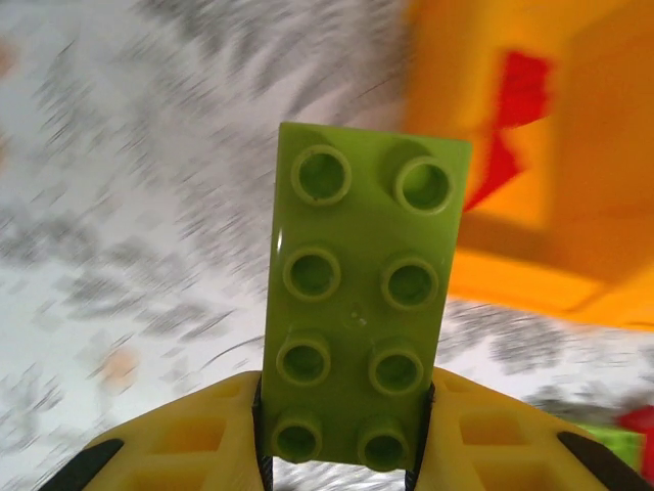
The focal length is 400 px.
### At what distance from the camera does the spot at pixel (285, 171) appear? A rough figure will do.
0.07 meters

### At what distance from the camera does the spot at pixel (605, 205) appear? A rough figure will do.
0.20 meters

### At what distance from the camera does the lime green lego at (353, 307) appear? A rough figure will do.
0.08 meters

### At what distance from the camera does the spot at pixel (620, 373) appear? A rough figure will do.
0.25 meters

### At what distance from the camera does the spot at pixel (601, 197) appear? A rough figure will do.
0.20 meters

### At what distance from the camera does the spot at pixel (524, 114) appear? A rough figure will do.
0.21 meters

